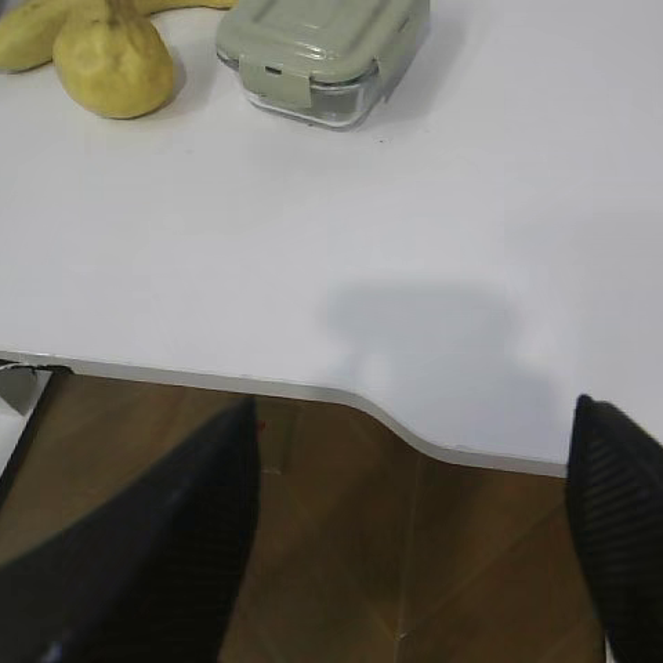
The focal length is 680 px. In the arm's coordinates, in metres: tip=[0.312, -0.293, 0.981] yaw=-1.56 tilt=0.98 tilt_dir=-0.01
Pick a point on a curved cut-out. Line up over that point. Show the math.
Curved cut-out: at (404, 421)
Spot straight below the gripper: (396, 610)
Error right in the picture ≈ 0.004 m
Error up in the picture ≈ 0.084 m
Picture right, in the arm's axes = (cos(yaw), sin(yaw)) = (cos(-1.56), sin(-1.56)) = (0.011, -1.000)
Picture up, in the arm's axes = (-sin(yaw), cos(yaw)) = (1.000, 0.011)
Move = error right * picture right + error up * picture up = 0.004 * (0.011, -1.000) + 0.084 * (1.000, 0.011) = (0.084, -0.003) m
Goal = tip + move = (0.312, -0.293) + (0.084, -0.003) = (0.396, -0.296) m
Distance to move = sqrt(0.084^2 + (-0.003)^2) = 0.084 m
Lined up to begin with (within 0.02 m)? 0.084 >= 0.02, so no
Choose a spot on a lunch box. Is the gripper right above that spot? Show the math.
Lunch box: at (322, 53)
Spot straight below the gripper: (396, 610)
Error right in the picture ≈ -0.042 m
Error up in the picture ≈ 0.290 m
Picture right, in the arm's axes = (cos(yaw), sin(yaw)) = (cos(-1.56), sin(-1.56)) = (0.011, -1.000)
Picture up, in the arm's axes = (-sin(yaw), cos(yaw)) = (1.000, 0.011)
Move = error right * picture right + error up * picture up = -0.042 * (0.011, -1.000) + 0.290 * (1.000, 0.011) = (0.290, 0.045) m
Goal = tip + move = (0.312, -0.293) + (0.290, 0.045) = (0.602, -0.248) m
Distance to move = sqrt(0.290^2 + 0.045^2) = 0.293 m
Lined up (within 0.02 m)? 0.293 >= 0.02, so no
